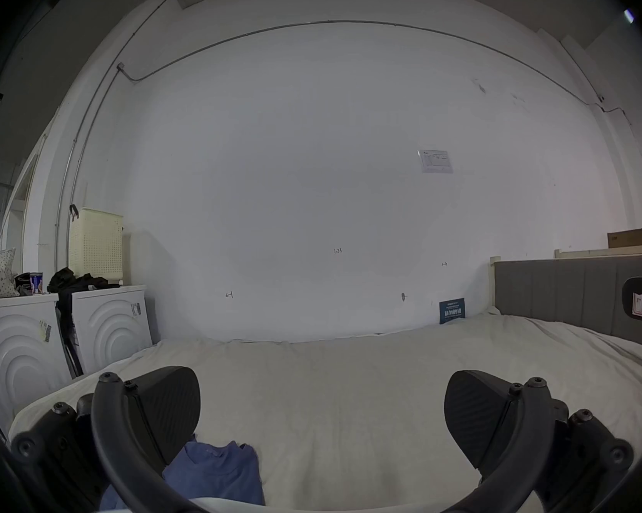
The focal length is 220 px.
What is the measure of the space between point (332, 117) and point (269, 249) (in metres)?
0.92

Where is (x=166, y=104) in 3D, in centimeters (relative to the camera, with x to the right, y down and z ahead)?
(-137.0, -134.8, 130.7)

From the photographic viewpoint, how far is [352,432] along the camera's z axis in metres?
0.37

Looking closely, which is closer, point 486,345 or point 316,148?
point 486,345

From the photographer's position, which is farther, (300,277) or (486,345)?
(300,277)

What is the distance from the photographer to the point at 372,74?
1.22 metres

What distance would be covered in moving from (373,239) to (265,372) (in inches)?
33.18

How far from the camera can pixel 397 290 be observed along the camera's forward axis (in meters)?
1.14

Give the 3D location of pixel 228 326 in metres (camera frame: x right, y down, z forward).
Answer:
(-0.554, 0.414, 1.185)

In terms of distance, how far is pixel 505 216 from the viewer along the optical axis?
3.677 ft

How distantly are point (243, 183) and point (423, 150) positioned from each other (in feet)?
3.71

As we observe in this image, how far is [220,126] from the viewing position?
1254mm

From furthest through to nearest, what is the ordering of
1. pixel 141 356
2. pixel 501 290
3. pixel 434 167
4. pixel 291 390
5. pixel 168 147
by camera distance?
pixel 168 147 > pixel 434 167 > pixel 501 290 > pixel 141 356 > pixel 291 390

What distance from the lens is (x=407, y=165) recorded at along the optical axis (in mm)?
1177

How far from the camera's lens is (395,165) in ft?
3.87

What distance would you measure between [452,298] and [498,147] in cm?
120.1

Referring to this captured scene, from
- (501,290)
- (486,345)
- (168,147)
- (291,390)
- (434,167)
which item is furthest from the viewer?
(168,147)

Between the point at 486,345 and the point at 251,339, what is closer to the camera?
the point at 486,345

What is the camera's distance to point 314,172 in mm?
1204

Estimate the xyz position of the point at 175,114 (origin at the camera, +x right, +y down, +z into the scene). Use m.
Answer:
(-1.196, -1.178, 1.293)

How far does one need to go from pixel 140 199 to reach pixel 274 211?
1140 mm

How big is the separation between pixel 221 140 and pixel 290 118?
48.8 centimetres

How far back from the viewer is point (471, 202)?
3.747 feet
